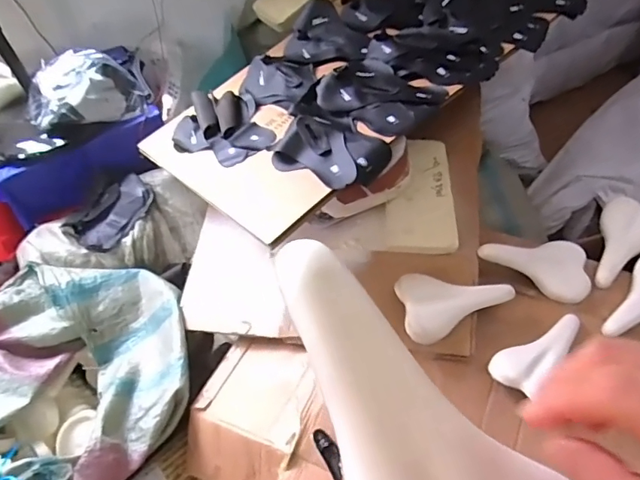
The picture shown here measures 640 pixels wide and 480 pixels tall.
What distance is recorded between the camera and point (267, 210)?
985 millimetres

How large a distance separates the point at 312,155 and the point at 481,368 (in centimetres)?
58.0

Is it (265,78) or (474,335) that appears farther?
(265,78)

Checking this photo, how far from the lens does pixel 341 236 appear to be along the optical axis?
1.190 m

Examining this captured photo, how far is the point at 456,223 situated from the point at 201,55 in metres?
1.278

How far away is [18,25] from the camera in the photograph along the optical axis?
4.800 ft

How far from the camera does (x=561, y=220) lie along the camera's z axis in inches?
55.69

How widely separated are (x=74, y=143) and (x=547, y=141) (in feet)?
6.601

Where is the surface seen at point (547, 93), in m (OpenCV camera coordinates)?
(1.002, -0.645, 2.054)

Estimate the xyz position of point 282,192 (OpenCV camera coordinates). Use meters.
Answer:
(-0.080, -0.102, 1.015)

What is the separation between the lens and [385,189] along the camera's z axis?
1102 millimetres

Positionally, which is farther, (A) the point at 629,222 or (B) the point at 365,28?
(B) the point at 365,28

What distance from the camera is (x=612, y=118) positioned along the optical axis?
5.355 feet

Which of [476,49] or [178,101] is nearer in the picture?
[476,49]

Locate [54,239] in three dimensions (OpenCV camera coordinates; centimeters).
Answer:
(-76.0, -0.1, 137.7)

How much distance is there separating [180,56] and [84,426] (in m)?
1.321

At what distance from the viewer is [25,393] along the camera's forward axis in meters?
1.158

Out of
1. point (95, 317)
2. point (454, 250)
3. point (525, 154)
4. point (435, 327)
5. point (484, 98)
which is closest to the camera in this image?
point (435, 327)

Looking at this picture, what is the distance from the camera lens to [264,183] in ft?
3.500

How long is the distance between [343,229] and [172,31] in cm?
111.0

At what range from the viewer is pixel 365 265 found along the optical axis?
1.150 m

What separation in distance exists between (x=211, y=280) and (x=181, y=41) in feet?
3.303

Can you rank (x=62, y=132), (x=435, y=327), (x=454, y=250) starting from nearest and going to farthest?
1. (x=435, y=327)
2. (x=454, y=250)
3. (x=62, y=132)
